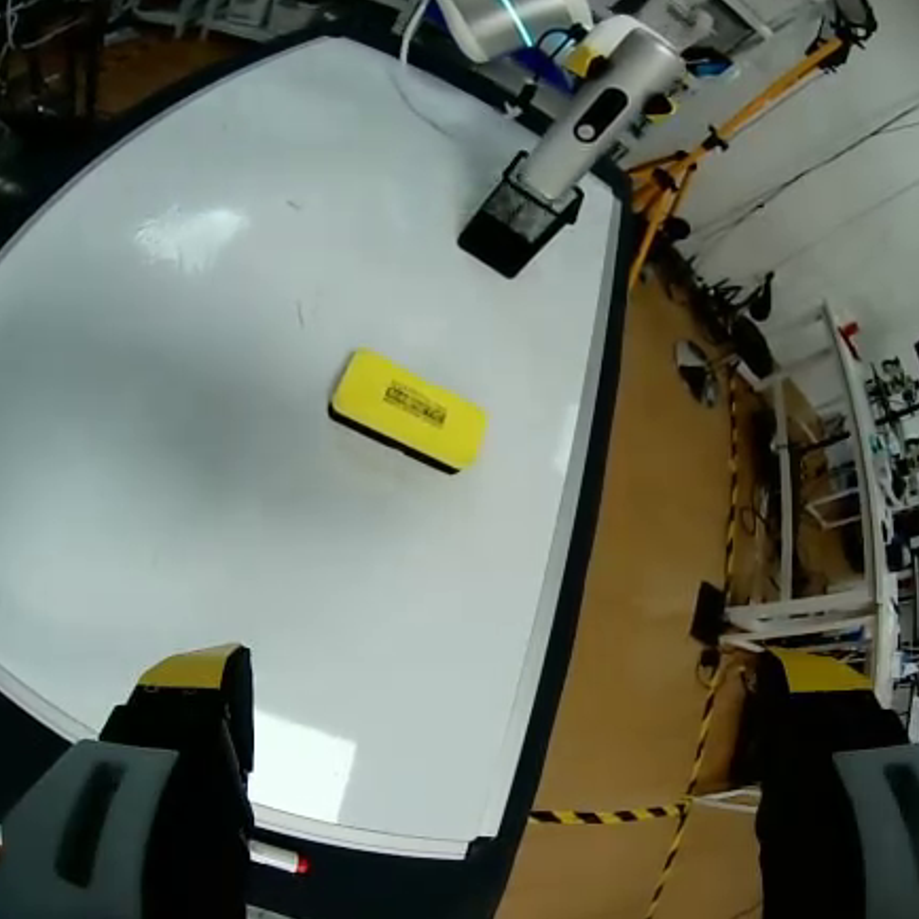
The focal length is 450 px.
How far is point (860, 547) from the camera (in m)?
2.838
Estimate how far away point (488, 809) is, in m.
0.257
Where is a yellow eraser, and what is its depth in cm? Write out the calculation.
Position in the image: (382, 401)
Endpoints: (342, 380), (478, 448)
Apparent span = sqrt((478 - 342)^2 + (448 - 380)^2) = 152 px
True span ≈ 10.7 cm
Distance from the camera = focal length * true span / apparent span = 450 * 10.7 / 152 = 31.7 cm
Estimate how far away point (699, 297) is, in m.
2.419
